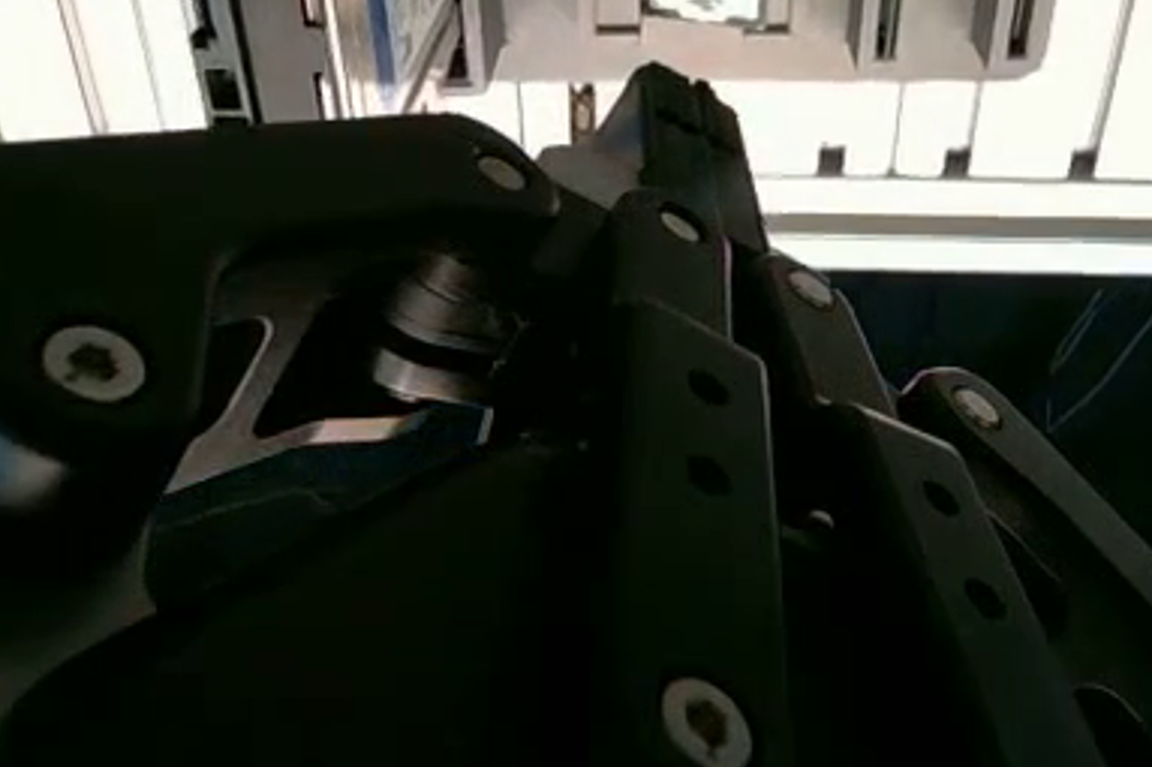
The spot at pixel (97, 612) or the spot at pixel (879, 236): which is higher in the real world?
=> spot at pixel (97, 612)
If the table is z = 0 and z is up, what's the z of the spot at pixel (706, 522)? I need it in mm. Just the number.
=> 281
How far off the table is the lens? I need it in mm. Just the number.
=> 339
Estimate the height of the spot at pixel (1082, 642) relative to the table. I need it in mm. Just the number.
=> 272
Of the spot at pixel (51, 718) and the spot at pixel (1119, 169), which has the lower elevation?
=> spot at pixel (1119, 169)
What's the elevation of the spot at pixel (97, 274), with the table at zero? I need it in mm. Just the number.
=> 276
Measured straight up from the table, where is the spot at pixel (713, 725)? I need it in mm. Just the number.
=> 297
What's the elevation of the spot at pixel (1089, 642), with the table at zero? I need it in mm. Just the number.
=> 272
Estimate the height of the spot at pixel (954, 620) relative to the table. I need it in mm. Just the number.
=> 284
